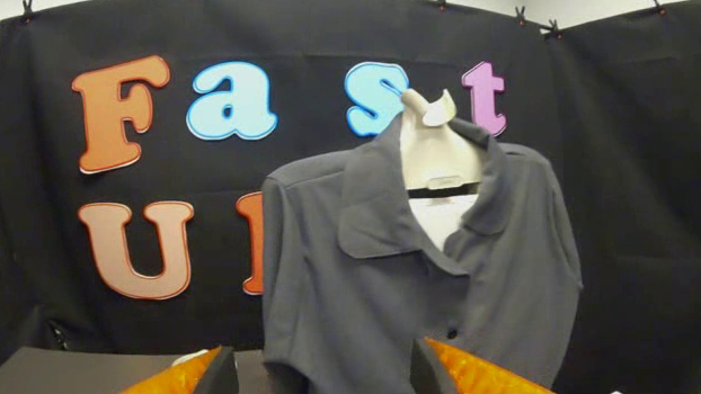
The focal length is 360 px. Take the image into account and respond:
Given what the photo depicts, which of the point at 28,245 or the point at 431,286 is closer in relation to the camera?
the point at 431,286

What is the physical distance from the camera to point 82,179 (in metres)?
0.753

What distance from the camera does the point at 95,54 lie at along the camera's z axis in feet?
2.365

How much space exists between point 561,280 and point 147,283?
3.100 feet

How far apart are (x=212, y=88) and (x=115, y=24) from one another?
0.381 metres

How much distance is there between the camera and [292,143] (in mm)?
929

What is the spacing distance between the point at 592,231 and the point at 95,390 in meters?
1.548

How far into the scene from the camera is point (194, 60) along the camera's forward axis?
0.828 meters

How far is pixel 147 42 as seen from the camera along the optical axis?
772 millimetres

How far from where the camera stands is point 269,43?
878 millimetres

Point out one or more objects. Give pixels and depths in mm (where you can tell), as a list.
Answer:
- grey shirt (367, 311): 360 mm
- dark cloth backdrop (660, 152)

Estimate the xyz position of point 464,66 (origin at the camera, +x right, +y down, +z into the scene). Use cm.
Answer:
(39.4, -49.9, 111.2)

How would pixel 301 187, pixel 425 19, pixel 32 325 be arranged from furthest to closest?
pixel 425 19
pixel 32 325
pixel 301 187

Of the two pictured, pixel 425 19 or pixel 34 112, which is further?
pixel 425 19

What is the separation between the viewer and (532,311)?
16.90 inches

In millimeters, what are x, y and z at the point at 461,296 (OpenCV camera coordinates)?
(128, 130, 388)

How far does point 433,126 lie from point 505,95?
931 mm

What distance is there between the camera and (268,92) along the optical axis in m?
0.898
